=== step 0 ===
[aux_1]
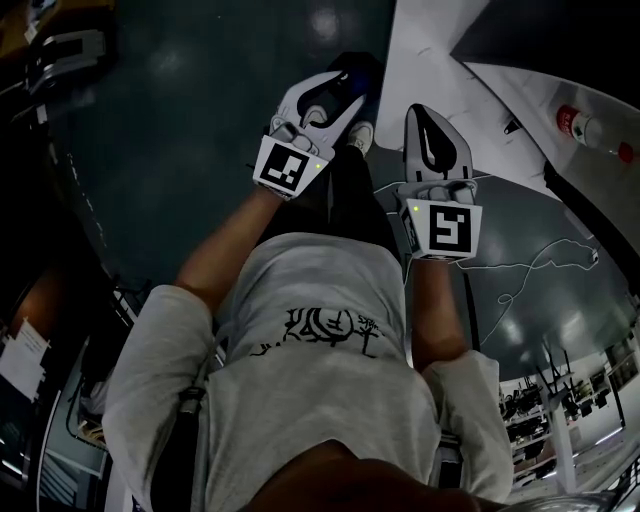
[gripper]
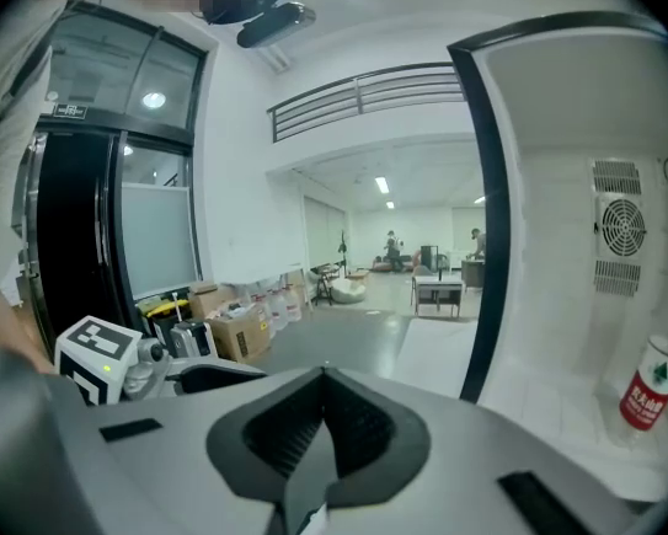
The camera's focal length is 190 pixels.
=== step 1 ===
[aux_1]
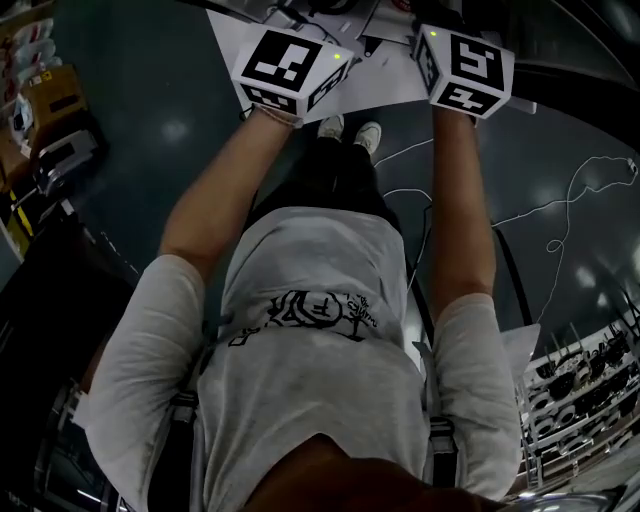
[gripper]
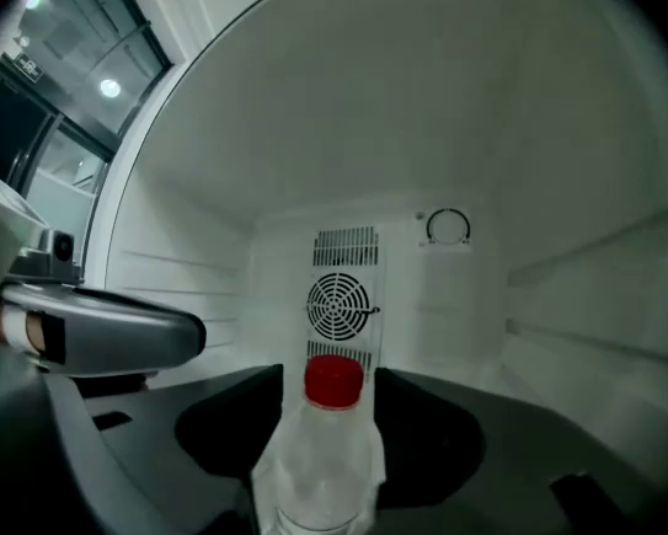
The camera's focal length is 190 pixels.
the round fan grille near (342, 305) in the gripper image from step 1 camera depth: 20 centimetres
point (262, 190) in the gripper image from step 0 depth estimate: 276 centimetres
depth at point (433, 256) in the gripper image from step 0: 597 centimetres
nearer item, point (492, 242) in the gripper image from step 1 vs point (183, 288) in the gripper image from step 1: point (492, 242) in the gripper image from step 1
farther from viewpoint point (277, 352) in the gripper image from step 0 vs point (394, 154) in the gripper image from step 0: point (394, 154) in the gripper image from step 0
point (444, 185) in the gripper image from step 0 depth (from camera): 403 centimetres
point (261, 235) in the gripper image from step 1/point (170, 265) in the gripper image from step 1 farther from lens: point (261, 235) in the gripper image from step 1
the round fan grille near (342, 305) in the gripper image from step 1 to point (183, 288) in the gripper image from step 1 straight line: 21 centimetres
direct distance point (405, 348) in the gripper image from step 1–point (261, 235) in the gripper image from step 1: 27 centimetres
